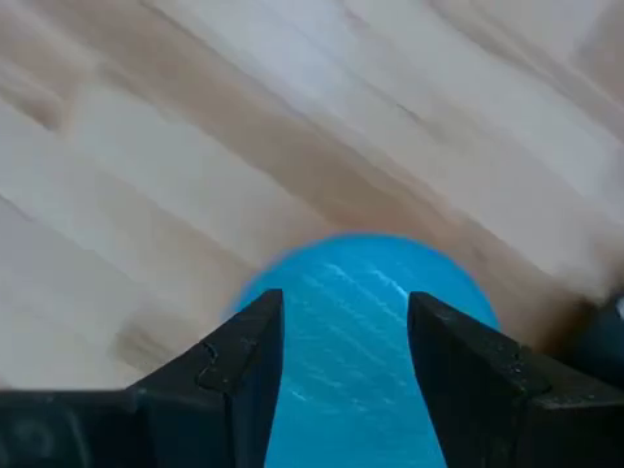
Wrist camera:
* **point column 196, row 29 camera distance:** 0.21 meters
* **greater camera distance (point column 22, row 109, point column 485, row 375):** point column 22, row 109
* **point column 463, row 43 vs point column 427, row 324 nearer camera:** point column 427, row 324
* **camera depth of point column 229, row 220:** 0.23 meters
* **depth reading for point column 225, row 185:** 0.23 meters
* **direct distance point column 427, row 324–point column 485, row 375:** 0.02 meters
